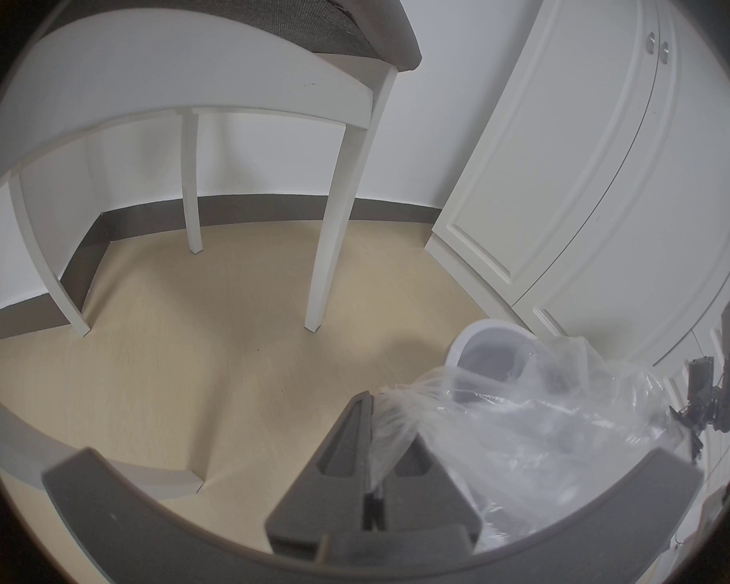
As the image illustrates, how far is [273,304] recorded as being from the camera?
0.417m

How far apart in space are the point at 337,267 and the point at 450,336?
35.8 cm

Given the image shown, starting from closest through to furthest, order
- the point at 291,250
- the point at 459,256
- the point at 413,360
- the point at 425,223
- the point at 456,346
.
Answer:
the point at 456,346, the point at 413,360, the point at 291,250, the point at 459,256, the point at 425,223

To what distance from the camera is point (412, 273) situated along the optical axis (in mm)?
660

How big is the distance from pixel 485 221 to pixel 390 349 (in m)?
0.494

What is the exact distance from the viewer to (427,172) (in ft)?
2.572

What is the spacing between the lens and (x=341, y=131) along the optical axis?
51.4 cm

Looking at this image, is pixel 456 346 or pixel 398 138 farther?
pixel 398 138

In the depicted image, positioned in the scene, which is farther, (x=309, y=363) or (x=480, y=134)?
(x=480, y=134)

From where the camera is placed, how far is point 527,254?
1.580ft

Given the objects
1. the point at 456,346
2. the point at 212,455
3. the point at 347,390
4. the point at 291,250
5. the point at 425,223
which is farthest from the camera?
the point at 425,223

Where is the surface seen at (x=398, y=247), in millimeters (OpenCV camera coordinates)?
(126, -165, 757)

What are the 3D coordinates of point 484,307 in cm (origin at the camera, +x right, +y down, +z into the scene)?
(40.3, 5.2, 63.9)

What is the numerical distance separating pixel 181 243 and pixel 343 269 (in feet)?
1.493

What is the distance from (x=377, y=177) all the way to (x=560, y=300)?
0.712m

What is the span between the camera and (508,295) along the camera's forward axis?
55.0 cm

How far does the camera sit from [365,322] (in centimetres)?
46.2

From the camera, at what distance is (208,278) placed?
0.398 m

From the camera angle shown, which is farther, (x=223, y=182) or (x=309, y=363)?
(x=223, y=182)

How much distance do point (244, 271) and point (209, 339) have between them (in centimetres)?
18.8

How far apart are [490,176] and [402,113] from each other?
0.349 meters

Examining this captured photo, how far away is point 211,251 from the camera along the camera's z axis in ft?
1.491

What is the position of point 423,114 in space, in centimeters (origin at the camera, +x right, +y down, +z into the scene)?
(19.9, -61.8, 56.4)
